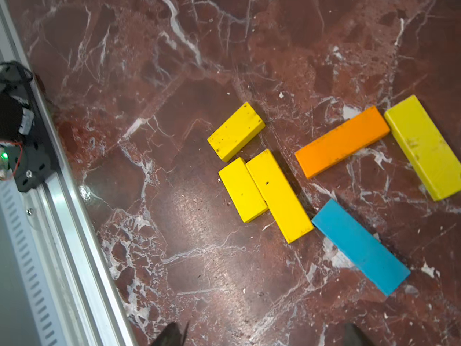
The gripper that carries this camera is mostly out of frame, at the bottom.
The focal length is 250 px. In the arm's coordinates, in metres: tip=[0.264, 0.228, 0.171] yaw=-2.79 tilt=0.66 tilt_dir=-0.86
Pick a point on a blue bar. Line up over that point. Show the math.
Blue bar: pixel (359, 248)
Spot straight below the gripper: (303, 270)
Offset right in the image ≈ 0.053 m
Offset up in the image ≈ 0.023 m
Image right, in the arm's axes = (cos(yaw), sin(yaw)) = (cos(-2.79), sin(-2.79)) = (-0.939, -0.344)
Image up, in the arm's axes = (-sin(yaw), cos(yaw)) = (0.344, -0.939)
Move = offset right × image right + offset up × image up = 0.053 × (-0.939, -0.344) + 0.023 × (0.344, -0.939) = (-0.042, -0.040) m
New position = tip + move = (0.264, 0.228) + (-0.042, -0.040) = (0.222, 0.188) m
Distance to move = √((-0.042)² + (-0.040)²) = 0.058 m
Lined up to begin with (within 0.02 m)? 0.058 ≥ 0.02, so no
